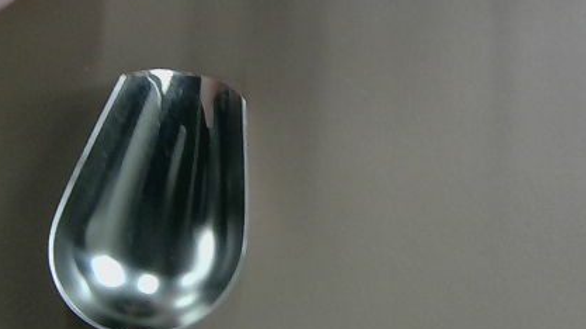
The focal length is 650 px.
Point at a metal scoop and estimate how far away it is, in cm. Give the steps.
Pixel: (148, 236)
Edges: (49, 242), (221, 299)
Apparent size = sqrt((221 - 49)**2 + (299 - 242)**2) = 181 px
Real size ~ 9.5 cm
Distance = focal length * real size / apparent size = 650 * 9.5 / 181 = 34.1 cm
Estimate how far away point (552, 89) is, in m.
0.409
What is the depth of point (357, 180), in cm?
38.7
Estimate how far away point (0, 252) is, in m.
0.354
